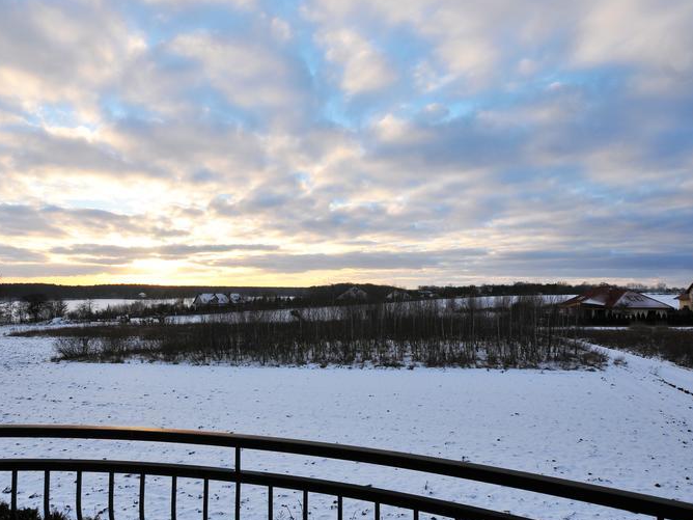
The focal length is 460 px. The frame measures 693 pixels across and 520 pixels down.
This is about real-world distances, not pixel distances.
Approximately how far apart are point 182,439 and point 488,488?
8075 mm

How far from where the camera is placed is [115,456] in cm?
961

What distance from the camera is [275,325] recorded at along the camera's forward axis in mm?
33448

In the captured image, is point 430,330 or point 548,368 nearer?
point 548,368

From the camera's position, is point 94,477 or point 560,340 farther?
point 560,340

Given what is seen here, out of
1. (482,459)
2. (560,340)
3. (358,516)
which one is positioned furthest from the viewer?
(560,340)

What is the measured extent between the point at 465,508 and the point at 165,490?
7.69 metres

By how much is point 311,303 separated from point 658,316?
39638mm

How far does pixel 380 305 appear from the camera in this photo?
122 feet

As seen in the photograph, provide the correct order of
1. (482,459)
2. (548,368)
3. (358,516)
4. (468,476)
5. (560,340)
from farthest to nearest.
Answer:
(560,340) > (548,368) > (482,459) > (358,516) > (468,476)

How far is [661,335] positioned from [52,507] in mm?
42412

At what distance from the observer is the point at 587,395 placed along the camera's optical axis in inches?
743

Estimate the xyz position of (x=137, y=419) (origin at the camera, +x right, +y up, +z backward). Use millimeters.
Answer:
(-6567, -4981, -13552)

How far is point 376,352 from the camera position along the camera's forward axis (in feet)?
103

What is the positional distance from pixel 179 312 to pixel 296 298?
21.5 metres

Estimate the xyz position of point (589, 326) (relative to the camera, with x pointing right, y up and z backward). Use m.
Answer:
(26.28, -7.32, -53.95)

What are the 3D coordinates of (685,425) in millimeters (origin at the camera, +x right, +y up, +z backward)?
(9800, -4852, -14708)

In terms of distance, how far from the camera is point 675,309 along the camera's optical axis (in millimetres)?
58733

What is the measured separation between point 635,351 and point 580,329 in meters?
15.7

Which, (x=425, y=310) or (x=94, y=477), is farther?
(x=425, y=310)

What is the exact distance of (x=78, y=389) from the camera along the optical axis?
18236 mm

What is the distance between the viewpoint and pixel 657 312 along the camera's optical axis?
5782cm

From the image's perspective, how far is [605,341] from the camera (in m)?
38.8
